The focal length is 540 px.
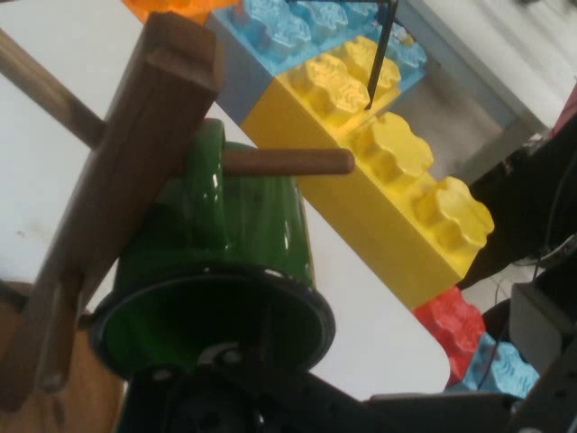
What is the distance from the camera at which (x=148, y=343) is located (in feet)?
0.678

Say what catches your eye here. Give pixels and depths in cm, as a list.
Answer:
- mug (224,234): 16.9 cm
- peg (289,162): 18.1 cm

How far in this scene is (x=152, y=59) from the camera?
5.66 inches

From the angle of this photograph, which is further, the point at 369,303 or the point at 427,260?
the point at 427,260

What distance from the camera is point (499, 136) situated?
1.246 m

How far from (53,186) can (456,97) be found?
6.981 ft

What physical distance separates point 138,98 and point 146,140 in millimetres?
15

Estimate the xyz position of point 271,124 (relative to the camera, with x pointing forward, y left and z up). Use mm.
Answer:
(913, 29, 153)

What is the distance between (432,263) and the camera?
0.858m

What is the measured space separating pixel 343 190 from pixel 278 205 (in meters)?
0.706

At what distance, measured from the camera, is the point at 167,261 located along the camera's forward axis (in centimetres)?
17.4

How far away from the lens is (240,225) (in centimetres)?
17.6

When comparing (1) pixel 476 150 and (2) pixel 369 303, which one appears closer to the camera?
(2) pixel 369 303

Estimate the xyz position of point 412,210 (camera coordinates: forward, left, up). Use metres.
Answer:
(0.873, -0.197, 0.008)

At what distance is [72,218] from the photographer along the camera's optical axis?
0.194 meters

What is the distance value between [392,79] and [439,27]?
0.813 feet

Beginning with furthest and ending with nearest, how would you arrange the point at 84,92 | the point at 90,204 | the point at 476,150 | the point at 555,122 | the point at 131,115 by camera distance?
1. the point at 476,150
2. the point at 555,122
3. the point at 84,92
4. the point at 90,204
5. the point at 131,115

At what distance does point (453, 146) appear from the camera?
2076 millimetres
